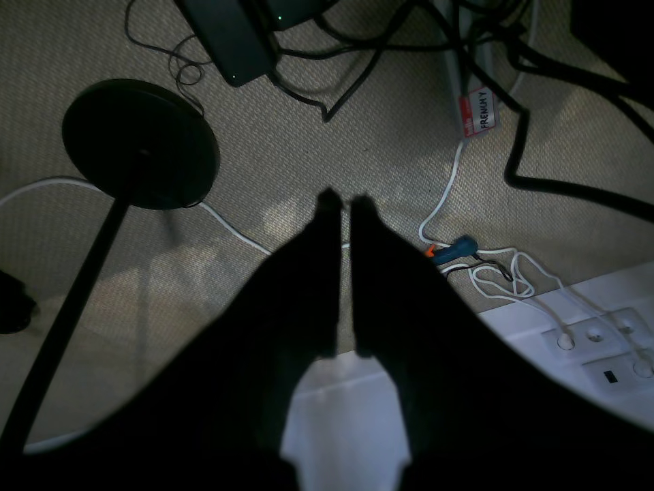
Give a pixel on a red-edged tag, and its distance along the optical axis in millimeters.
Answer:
(477, 112), 553 millimeters

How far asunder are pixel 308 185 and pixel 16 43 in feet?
1.391

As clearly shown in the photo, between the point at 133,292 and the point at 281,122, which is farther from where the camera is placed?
the point at 133,292

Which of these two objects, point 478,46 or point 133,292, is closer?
point 478,46

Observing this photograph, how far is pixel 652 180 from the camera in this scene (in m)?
0.690

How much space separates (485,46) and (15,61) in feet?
2.051

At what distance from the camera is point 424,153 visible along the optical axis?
24.31 inches

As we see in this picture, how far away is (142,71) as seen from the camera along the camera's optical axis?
520mm

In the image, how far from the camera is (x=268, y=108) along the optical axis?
1.810 feet

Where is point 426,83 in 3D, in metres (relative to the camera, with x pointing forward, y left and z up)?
(0.535, -0.146, 0.237)

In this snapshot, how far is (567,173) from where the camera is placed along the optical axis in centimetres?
66.5

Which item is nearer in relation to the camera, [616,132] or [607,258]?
[616,132]

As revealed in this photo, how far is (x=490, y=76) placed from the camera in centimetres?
52.2

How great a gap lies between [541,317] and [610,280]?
0.676ft

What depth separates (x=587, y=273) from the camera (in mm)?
890

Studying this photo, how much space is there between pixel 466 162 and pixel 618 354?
63.3cm

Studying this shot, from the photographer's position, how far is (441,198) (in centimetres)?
68.9

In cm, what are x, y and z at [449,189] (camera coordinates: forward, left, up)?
(67.5, -22.8, 10.4)
